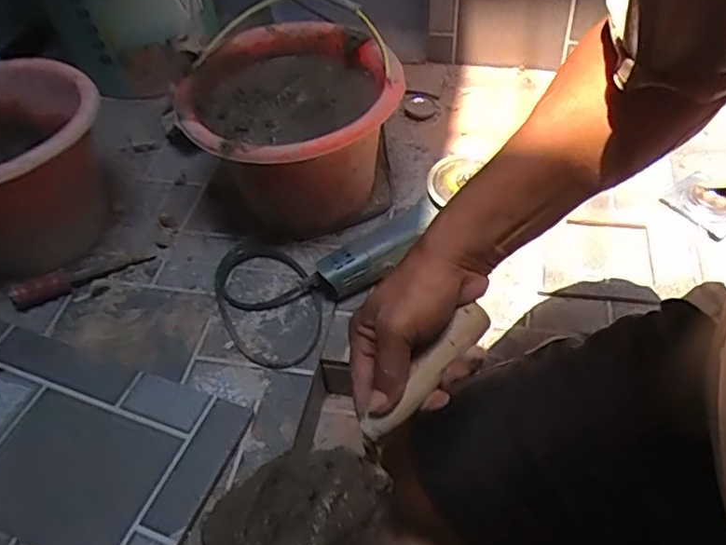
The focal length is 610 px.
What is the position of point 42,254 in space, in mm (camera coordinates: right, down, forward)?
(-450, -24, 884)

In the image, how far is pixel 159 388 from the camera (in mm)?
727

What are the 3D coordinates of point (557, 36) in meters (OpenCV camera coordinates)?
(0.353, -0.426, 1.098)

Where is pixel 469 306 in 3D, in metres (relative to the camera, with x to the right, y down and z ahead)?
(0.080, 0.026, 0.455)

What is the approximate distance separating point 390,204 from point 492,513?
1.540 feet

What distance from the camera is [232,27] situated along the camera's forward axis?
0.887 meters

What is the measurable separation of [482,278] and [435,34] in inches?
32.08

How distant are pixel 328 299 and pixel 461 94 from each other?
514 mm

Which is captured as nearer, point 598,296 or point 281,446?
point 281,446

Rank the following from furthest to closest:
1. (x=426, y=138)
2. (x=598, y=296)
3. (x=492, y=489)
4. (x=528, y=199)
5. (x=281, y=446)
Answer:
(x=426, y=138) → (x=598, y=296) → (x=281, y=446) → (x=492, y=489) → (x=528, y=199)

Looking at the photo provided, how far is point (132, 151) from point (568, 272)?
0.721 metres

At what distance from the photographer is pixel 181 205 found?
0.943 m

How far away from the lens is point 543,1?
1.079 metres

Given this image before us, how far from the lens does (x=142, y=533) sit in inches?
24.43

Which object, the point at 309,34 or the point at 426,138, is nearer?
the point at 309,34

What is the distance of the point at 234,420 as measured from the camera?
690 millimetres

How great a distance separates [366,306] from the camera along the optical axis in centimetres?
45.6

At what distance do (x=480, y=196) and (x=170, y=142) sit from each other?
2.429 ft

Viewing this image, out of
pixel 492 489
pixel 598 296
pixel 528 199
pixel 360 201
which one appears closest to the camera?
pixel 528 199

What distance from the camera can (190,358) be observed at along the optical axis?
0.764 metres

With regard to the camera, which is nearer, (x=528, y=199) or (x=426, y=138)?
(x=528, y=199)

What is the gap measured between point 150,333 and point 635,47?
0.651 meters

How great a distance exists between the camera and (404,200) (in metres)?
0.913
